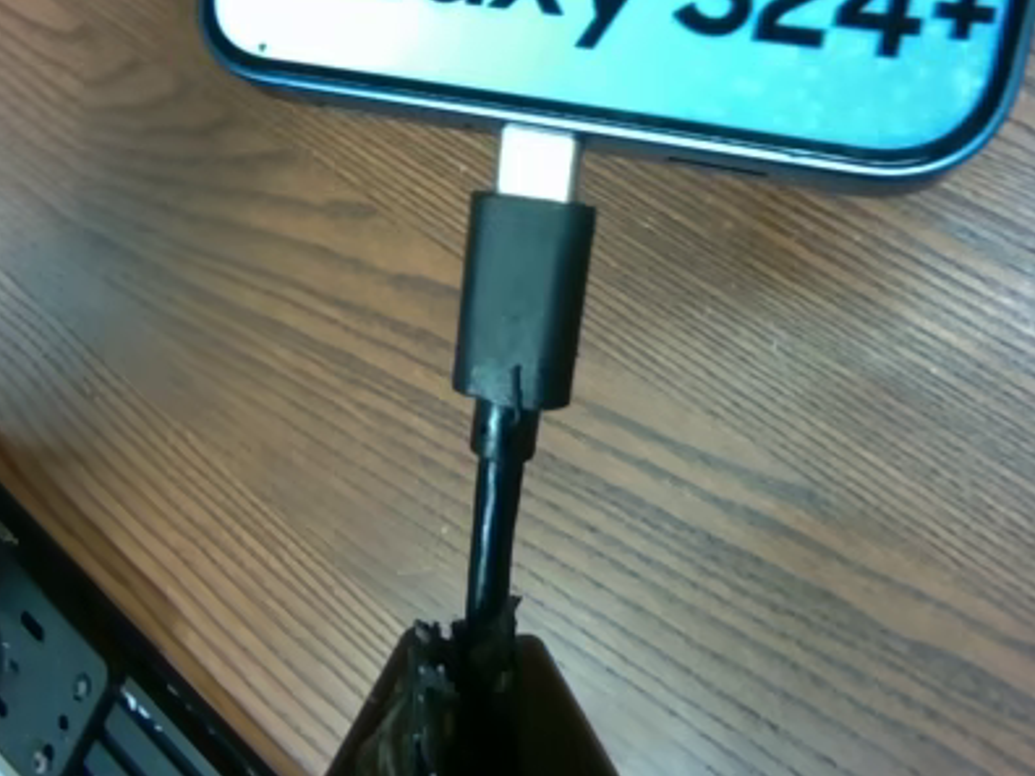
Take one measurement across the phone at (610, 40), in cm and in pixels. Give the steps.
Actual size ~ 7.3 cm
Edges: (210, 40), (1028, 40)
Size in the image = 1028 - 210 = 818 px
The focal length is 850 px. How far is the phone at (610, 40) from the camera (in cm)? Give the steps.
Depth = focal length * actual size / size in the image = 850 * 7.3 / 818 = 7.6 cm
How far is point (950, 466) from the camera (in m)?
0.23
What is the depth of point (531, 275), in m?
0.08
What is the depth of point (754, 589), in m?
0.25
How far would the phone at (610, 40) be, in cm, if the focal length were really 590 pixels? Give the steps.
Depth = focal length * actual size / size in the image = 590 * 7.3 / 818 = 5.3 cm
